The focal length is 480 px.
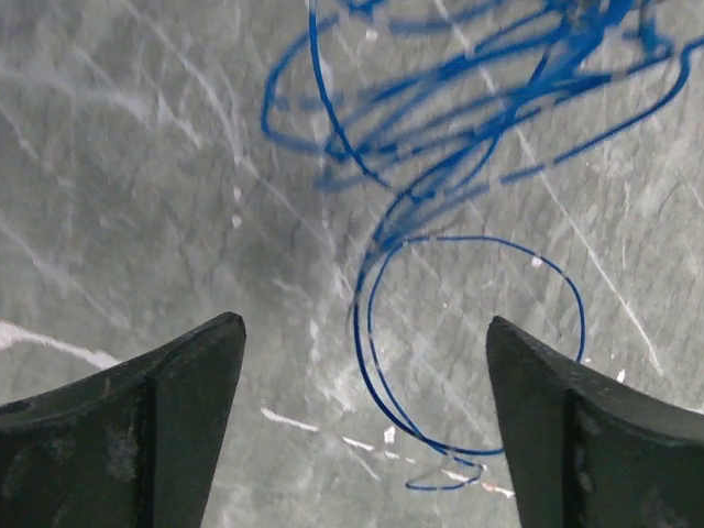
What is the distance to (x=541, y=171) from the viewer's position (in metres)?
0.227

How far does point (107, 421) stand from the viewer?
0.079 meters

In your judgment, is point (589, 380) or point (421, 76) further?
point (421, 76)

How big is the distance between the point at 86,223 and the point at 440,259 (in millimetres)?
144

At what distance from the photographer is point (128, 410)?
8.4 cm

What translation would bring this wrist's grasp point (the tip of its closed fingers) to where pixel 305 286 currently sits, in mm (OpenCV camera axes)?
(-23, -9, 54)

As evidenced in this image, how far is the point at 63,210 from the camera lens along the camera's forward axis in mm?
175

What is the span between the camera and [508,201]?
22.4cm

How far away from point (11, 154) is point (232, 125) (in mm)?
74

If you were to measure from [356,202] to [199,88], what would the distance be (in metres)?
0.074

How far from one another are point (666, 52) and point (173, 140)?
0.807ft

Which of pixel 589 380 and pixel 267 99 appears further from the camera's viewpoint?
pixel 267 99

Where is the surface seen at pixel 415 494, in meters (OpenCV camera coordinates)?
(0.032, 0.116, 0.235)

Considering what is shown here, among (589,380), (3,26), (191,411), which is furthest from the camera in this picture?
(3,26)

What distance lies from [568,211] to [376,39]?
12.6cm

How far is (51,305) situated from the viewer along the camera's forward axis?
0.178 metres

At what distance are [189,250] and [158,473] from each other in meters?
0.107

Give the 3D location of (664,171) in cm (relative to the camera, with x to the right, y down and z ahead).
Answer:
(17.2, -5.1, 24.8)

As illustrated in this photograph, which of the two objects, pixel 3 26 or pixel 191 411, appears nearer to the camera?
pixel 191 411

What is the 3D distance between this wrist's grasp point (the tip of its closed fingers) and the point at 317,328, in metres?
0.062

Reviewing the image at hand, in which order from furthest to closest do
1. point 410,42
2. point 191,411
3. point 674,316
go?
point 674,316, point 410,42, point 191,411

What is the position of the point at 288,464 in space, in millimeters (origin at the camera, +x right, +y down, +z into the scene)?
(-28, 90, 214)

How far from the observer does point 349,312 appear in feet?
0.690

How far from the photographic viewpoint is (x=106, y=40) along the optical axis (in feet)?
0.558

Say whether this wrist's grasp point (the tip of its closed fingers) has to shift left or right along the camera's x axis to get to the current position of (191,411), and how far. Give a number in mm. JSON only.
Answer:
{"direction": "left", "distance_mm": 40}

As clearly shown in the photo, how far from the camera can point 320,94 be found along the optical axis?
193mm

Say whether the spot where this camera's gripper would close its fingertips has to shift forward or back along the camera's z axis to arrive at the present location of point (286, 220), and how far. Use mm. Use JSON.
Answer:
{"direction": "forward", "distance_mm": 47}
